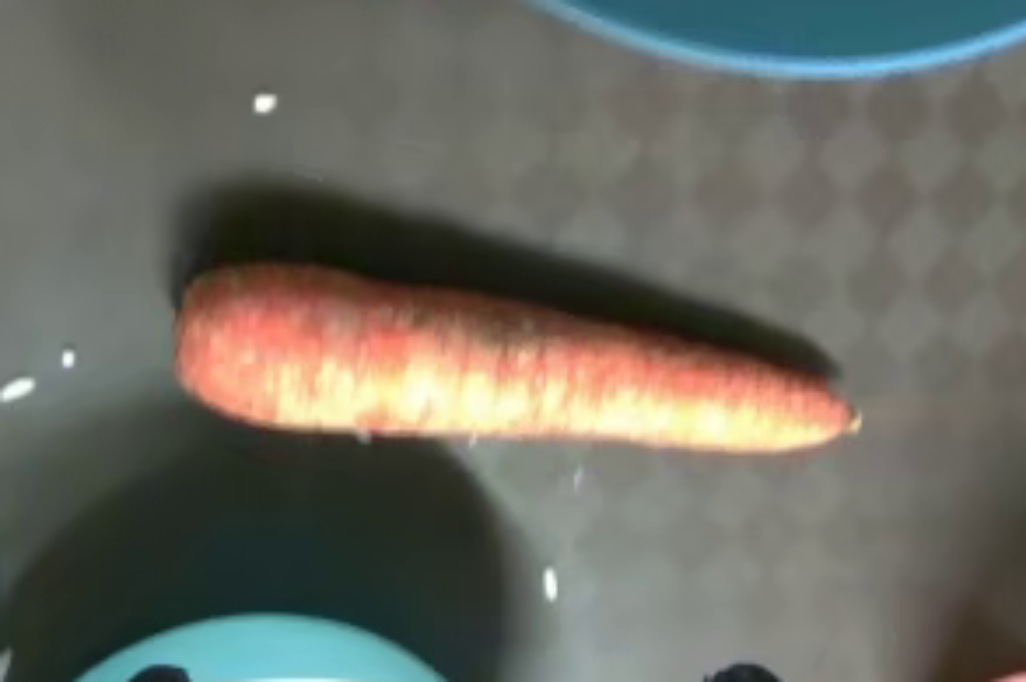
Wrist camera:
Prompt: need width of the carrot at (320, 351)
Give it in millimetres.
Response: 23 mm.

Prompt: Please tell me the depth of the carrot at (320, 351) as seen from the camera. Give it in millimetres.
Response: 182 mm.

